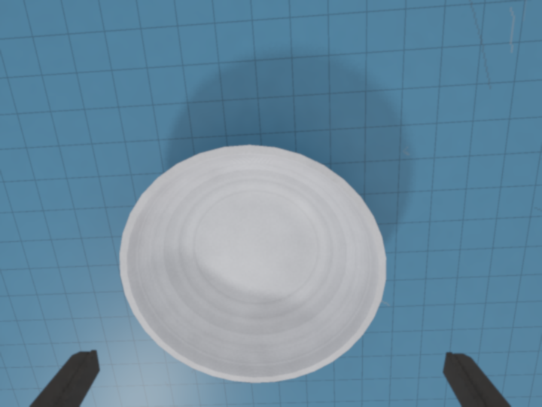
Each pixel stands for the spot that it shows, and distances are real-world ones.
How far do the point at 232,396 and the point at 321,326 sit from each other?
0.079 metres

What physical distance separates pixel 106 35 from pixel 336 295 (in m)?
0.153

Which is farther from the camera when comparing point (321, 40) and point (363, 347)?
point (363, 347)

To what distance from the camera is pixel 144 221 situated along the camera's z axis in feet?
0.560

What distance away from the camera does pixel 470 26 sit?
16.3 cm

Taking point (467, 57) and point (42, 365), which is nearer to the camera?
point (467, 57)

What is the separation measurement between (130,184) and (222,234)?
0.162 feet

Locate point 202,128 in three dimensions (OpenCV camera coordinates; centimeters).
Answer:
(-3.0, -3.4, 18.1)

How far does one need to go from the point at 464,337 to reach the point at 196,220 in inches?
6.02

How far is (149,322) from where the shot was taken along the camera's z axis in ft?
0.596

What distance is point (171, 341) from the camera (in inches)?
7.34

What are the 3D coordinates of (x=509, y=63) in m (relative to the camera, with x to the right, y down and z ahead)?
(0.099, -0.058, 0.168)

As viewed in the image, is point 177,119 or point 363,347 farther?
point 363,347

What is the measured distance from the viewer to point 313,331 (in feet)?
0.638

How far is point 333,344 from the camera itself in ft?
0.608

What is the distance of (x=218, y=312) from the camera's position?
0.665 feet

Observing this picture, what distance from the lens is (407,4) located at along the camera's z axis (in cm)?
16.2
